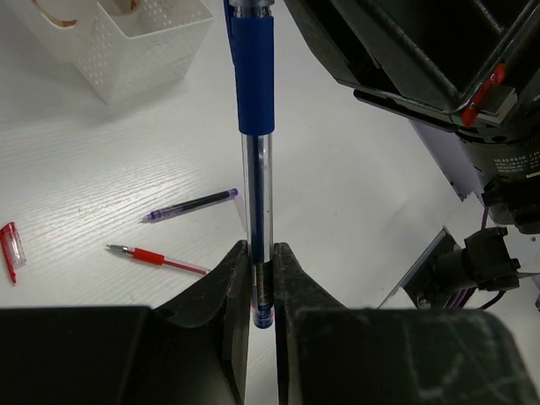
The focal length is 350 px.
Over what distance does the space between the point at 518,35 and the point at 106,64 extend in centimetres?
34.5

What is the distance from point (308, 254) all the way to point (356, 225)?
113 mm

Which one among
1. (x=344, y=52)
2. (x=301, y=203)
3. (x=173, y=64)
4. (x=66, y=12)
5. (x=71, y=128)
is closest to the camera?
(x=344, y=52)

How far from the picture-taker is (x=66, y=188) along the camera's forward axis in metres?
0.325

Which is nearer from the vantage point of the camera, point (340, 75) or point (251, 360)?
point (340, 75)

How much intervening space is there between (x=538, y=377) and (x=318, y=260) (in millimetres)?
531

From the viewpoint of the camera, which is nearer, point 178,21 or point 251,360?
point 251,360

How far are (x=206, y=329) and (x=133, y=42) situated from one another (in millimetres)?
323

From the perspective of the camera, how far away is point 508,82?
108mm

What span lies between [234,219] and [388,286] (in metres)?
0.262

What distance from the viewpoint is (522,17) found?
0.097m

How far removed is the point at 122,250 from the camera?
32.9 cm

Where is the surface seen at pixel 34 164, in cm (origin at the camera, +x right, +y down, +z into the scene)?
(-21.6, -3.5, 32.0)

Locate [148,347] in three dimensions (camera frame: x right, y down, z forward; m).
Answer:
(-0.015, 0.018, 0.044)

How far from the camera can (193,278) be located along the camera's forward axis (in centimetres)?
35.5

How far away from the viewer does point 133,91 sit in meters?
0.392

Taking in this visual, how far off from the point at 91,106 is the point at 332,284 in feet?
1.158

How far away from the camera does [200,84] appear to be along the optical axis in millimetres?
465

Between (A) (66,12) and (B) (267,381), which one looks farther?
(B) (267,381)

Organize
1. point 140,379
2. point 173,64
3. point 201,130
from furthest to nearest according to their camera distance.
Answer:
point 201,130 → point 173,64 → point 140,379

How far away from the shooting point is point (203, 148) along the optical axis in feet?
1.403

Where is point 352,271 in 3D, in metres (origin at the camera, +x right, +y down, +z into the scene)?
(0.115, 0.096, 0.479)

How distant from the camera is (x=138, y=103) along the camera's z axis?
0.404 meters
